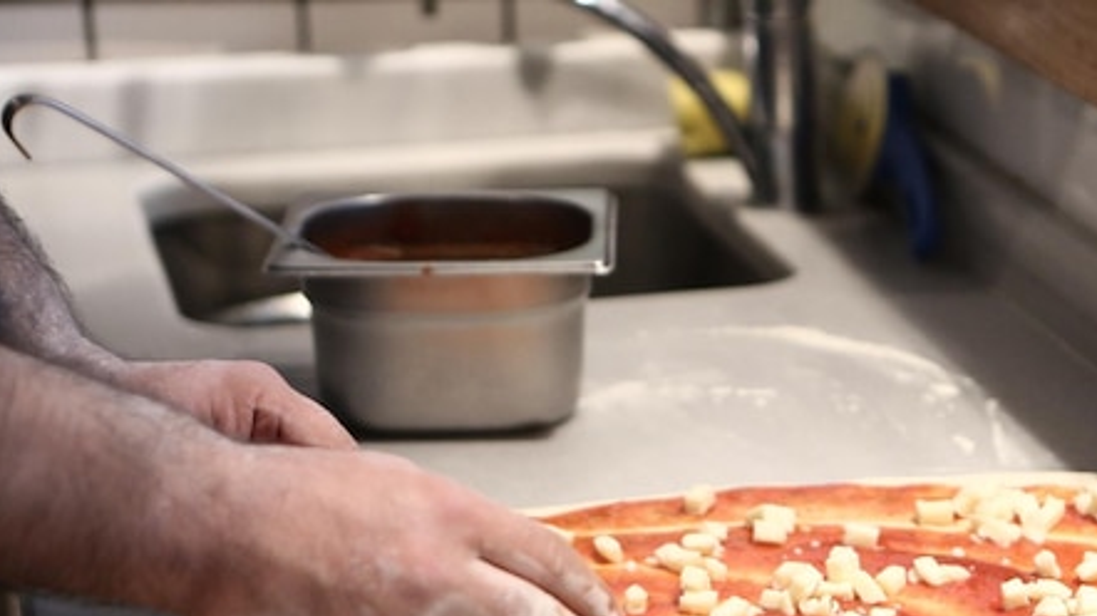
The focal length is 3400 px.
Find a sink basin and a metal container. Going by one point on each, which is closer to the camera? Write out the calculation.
Sink basin: pixel (639, 269), depth ≈ 224.2 cm
Metal container: pixel (450, 304), depth ≈ 166.9 cm
Comparison: 166.9 < 224.2
Closer: metal container
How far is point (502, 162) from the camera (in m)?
2.210
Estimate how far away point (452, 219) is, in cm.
181.1
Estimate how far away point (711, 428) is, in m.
1.729
